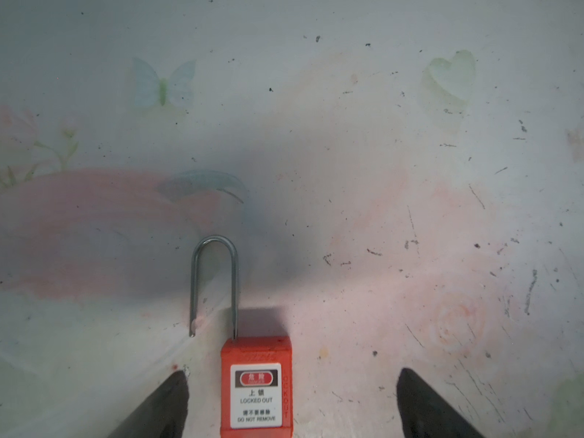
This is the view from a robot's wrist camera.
[INFO] distance camera to the boxy red padlock at pixel (256, 387): 12.6 cm.
[INFO] distance camera to pixel (523, 207): 16.9 cm.
[INFO] distance camera to pixel (393, 307): 15.6 cm.
[INFO] distance camera to pixel (79, 338): 14.3 cm.
[INFO] distance camera to pixel (392, 124): 17.2 cm.
[INFO] distance camera to pixel (164, 280): 15.0 cm.
[INFO] pixel (293, 47) observed depth: 17.5 cm.
[INFO] depth to pixel (347, 279): 15.6 cm.
